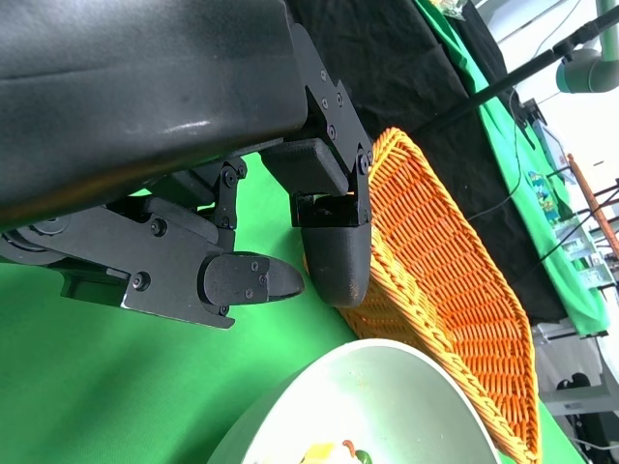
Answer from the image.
Question: The basket @ x=455, y=290: less than 80 cm from camera?
Answer: yes

Question: Please tell me the depth of point x=135, y=424 as seen from the camera. [cm]
Answer: 19.2 cm

Question: What is the depth value of point x=441, y=132 in cm?
Answer: 79.6 cm

Question: I'd like to know how much farther point x=390, y=401 is than point x=203, y=240 from where the camera is. [cm]
Answer: 15.8 cm

Question: I wonder if point x=354, y=90 is further away from the camera than point x=346, y=393.
Answer: yes

